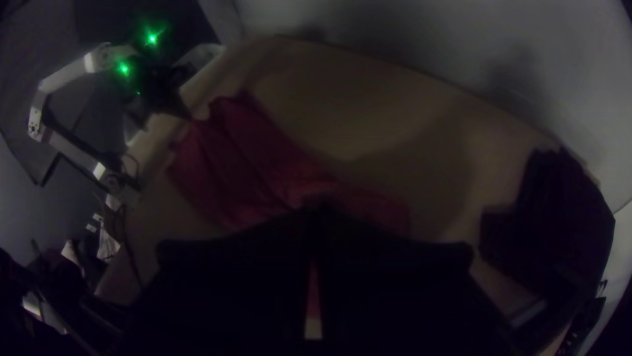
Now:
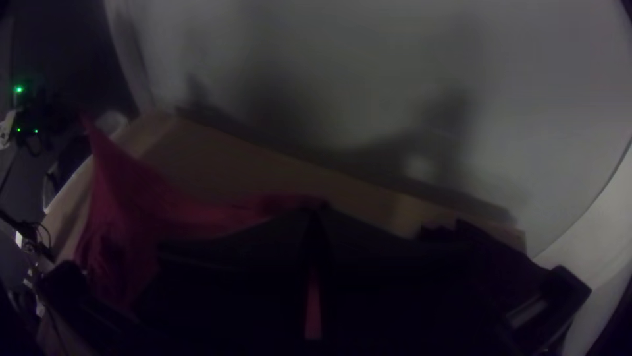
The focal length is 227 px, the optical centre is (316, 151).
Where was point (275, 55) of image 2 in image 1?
out of view
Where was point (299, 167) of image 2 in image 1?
[433, 83]
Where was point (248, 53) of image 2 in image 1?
out of view
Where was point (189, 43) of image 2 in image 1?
out of view
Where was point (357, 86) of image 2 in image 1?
[481, 18]
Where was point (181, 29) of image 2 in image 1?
out of view
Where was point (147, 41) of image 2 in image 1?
out of view
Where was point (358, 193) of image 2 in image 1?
[485, 111]
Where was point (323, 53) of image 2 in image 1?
out of view
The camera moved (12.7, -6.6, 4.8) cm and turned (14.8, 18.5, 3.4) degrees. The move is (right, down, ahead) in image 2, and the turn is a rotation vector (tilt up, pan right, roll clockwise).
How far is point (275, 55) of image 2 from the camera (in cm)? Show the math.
In image 1: out of view, so can't triangulate
Estimated depth ~ 46.6 cm
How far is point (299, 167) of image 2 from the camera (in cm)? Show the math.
In image 1: (433, 83)
Lens distortion: too large to triangulate
Estimated depth ~ 45.4 cm
